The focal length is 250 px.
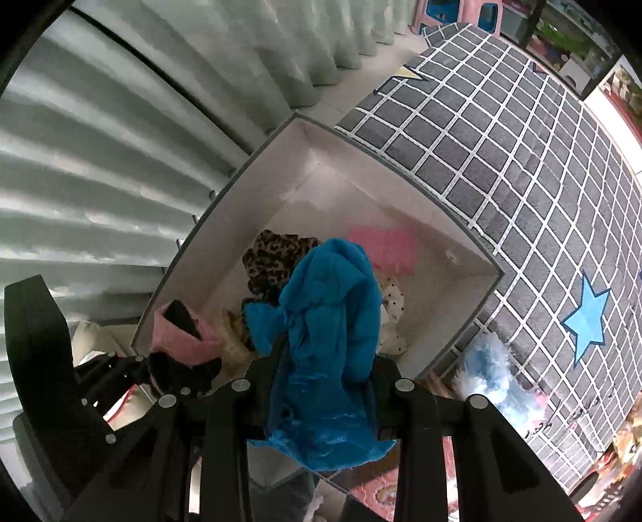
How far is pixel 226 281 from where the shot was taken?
256 mm

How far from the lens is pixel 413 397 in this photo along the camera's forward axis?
0.07 metres

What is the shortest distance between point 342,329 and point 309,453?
0.204ft

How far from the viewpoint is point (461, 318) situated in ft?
0.46

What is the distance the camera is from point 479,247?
0.447 ft

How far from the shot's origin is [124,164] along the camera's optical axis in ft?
1.46

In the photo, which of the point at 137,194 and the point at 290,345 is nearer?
the point at 290,345

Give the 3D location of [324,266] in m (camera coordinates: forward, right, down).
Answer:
(0.093, 0.000, -0.003)

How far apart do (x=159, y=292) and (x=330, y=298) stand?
19.4 centimetres

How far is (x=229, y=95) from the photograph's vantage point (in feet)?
1.84

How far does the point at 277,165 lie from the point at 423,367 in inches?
8.13

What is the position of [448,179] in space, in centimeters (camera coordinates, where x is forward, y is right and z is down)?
(22.5, 13.3, -10.0)

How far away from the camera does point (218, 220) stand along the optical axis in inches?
8.11

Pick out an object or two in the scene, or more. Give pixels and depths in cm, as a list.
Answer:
- white dotted cloth (390, 305): 20.8 cm
- box (277, 169): 22.0 cm
- grey grid-pattern mat (501, 160): 21.2 cm
- blue plastic shoe cover (325, 328): 9.0 cm

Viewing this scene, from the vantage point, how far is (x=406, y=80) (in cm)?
22.9

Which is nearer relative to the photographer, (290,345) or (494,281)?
(290,345)

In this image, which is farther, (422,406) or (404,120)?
(404,120)

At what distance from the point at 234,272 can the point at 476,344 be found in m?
0.26
